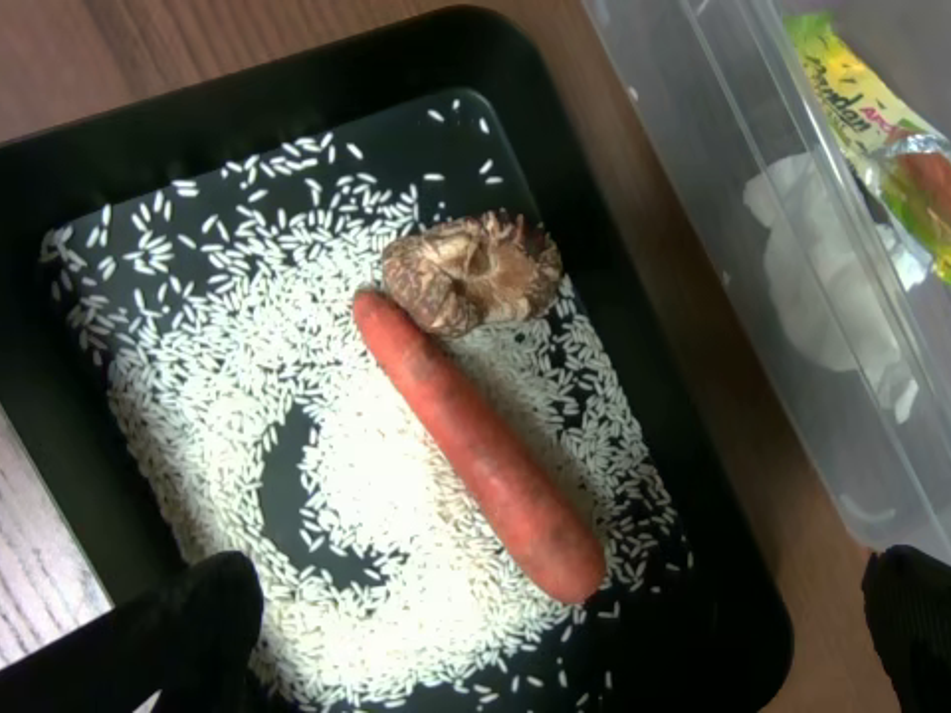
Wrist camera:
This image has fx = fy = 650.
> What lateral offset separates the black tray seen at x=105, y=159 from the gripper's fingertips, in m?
left by 0.140
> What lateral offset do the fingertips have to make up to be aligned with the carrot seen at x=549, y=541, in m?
left by 0.005
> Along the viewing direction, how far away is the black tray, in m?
0.195
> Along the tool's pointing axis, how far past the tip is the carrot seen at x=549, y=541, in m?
0.102
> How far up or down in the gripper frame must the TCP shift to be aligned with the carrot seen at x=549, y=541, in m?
down by 0.083
